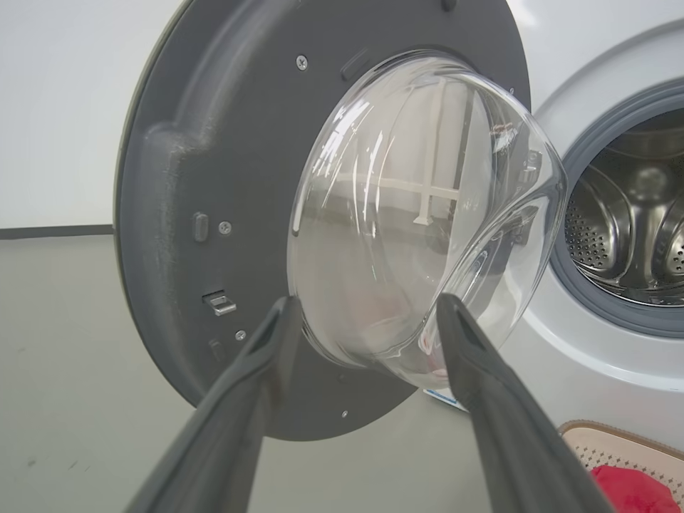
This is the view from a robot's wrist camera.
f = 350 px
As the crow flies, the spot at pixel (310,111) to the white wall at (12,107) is 1270 mm.
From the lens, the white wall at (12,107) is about 1032 mm away.
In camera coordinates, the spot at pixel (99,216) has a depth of 1179 mm.
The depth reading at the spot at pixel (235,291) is 227 mm.
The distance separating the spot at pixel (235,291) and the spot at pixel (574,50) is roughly 498 mm.
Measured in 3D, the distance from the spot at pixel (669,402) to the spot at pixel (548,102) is 485 mm.
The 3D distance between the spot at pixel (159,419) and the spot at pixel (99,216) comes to 800 mm.
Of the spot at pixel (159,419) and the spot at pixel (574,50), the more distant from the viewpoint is the spot at pixel (159,419).
